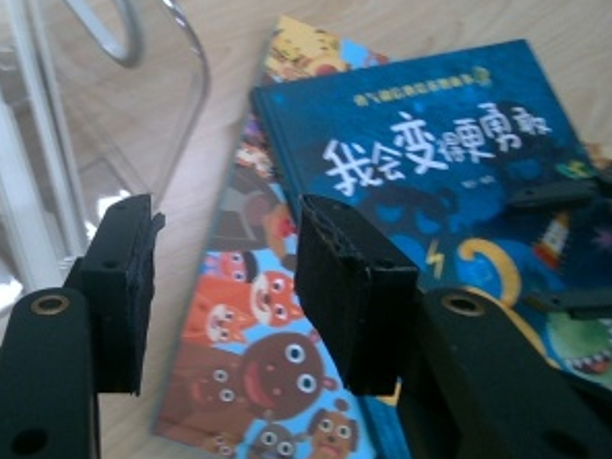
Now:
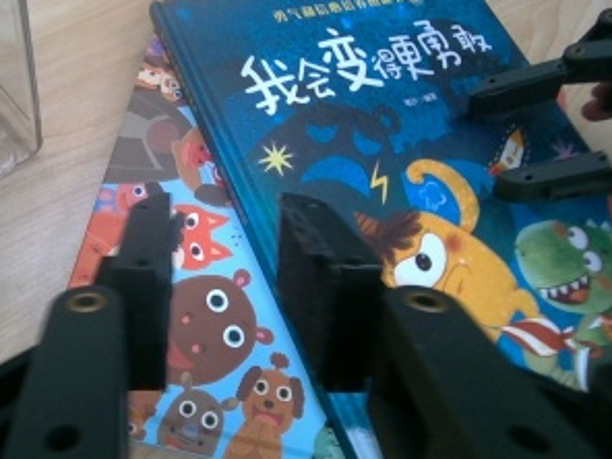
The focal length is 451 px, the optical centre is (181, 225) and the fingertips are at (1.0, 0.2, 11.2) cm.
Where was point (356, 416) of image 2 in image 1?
[400, 456]
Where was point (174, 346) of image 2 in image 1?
[259, 388]
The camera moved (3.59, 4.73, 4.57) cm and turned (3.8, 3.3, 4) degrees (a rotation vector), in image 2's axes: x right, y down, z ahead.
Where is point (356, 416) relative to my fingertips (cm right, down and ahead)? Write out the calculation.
Match in image 1: (400, 456)
Lens distortion: small
With the camera's turn undone = (400, 456) rotated by (-3.8, -3.3, -4) degrees = (392, 473)
Disparity in y = 473 - 416 = 57 px
Pixels from centre = 473 - 225 = 248 px
Depth = (focal length × move down - pixels from centre × move ahead) / disparity = (451 × 4.73 - 248 × 4.57) / 57 = (2133.23 - 1133.36) / 57 = 999.87 / 57 = 17.5 cm
Right of the camera = (x - centre x) × depth / focal length = (356 - 181) × 17.5 / 451 = 6.8 cm
Down from the camera = (y - centre y) × depth / focal length = (416 - 225) × 17.5 / 451 = 7.4 cm
From the fingertips = (right, down, depth) - fingertips = (6.8, 7.4, 17.5) - (1.0, 0.2, 11.2) = (5.8, 7.2, 6.3) cm
If I closed now, would that point be between the fingertips? no
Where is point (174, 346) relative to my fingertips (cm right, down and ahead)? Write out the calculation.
Match in image 1: (259, 388)
Lens distortion: small
With the camera's turn undone = (259, 388) rotated by (-3.8, -3.3, -4) degrees = (247, 416)
Disparity in x = 247 - 174 = 73 px
Pixels from centre = 247 - 181 = 66 px
Depth = (focal length × move right - pixels from centre × move ahead) / disparity = (451 × 3.59 - 66 × 4.57) / 73 = (1619.09 - 301.62) / 73 = 1317.47 / 73 = 18.0 cm
Right of the camera = (x - centre x) × depth / focal length = (174 - 181) × 18.0 / 451 = -0.3 cm
Down from the camera = (y - centre y) × depth / focal length = (346 - 225) × 18.0 / 451 = 4.8 cm
From the fingertips = (right, down, depth) - fingertips = (-0.3, 4.8, 18.0) - (1.0, 0.2, 11.2) = (-1.3, 4.6, 6.8) cm
If I closed now, would that point be between the fingertips? no
